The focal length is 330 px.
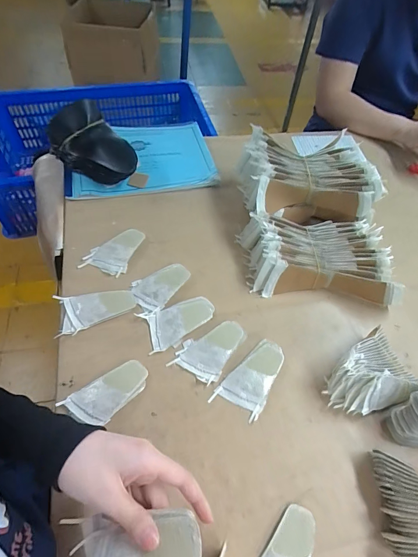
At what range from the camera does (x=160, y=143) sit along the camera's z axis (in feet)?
2.281

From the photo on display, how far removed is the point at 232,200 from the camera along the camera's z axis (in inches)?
24.33

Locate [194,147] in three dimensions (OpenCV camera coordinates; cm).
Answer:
(-3.0, -27.3, 68.1)

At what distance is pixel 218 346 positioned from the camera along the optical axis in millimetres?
453

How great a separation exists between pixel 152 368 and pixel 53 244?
0.975 ft

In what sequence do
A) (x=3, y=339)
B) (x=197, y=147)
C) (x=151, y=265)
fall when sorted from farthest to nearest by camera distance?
(x=3, y=339), (x=197, y=147), (x=151, y=265)

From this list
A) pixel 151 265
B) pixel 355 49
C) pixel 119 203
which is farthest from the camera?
pixel 355 49

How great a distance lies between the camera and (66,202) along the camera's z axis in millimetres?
585

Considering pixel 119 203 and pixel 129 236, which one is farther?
pixel 119 203

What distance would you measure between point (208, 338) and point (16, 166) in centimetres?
83.8

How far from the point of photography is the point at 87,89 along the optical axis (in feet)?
3.045

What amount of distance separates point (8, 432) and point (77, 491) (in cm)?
8.0

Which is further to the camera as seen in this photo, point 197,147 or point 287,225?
point 197,147

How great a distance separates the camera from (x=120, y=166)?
22.36 inches

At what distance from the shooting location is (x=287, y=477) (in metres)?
0.375

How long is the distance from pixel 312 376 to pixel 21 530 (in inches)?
13.89

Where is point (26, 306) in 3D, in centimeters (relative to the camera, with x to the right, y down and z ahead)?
(-68.3, 10.4, 122.7)

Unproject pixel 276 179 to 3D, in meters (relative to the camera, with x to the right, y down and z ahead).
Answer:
(0.111, -0.162, 0.536)

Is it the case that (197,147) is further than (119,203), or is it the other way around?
(197,147)

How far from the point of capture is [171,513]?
27.2cm

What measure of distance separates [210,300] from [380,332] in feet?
0.781

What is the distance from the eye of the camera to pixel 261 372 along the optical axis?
0.434 metres

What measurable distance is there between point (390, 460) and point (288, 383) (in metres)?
0.136
